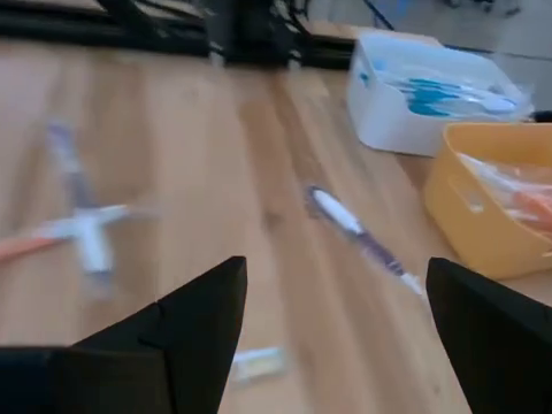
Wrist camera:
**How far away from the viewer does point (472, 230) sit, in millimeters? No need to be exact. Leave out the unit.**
314

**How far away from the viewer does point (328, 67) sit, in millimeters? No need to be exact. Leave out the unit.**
555

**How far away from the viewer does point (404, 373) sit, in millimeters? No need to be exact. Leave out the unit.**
253

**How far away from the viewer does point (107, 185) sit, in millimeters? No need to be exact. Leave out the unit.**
326

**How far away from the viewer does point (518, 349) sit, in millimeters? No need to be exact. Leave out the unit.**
64

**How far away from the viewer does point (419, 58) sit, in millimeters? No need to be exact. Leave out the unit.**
457

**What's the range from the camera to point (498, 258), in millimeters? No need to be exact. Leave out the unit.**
301

